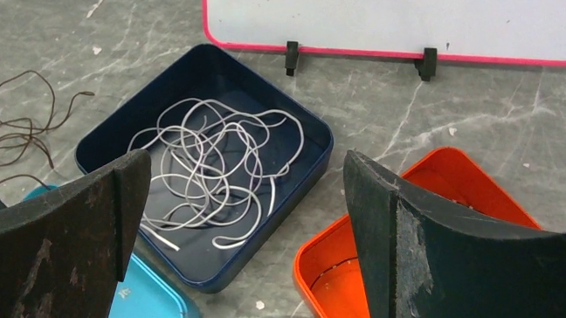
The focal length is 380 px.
The gap from the gripper tips to the orange tray at <445, 172> is around 28.9 centimeters.
Along the gripper's pointing direction, the navy tray at <205, 76> lies ahead of the fingertips by 24.2 centimeters.
The sideways correction needed to align the end effector with the navy tray at <205, 76> is 6.0 centimeters left.
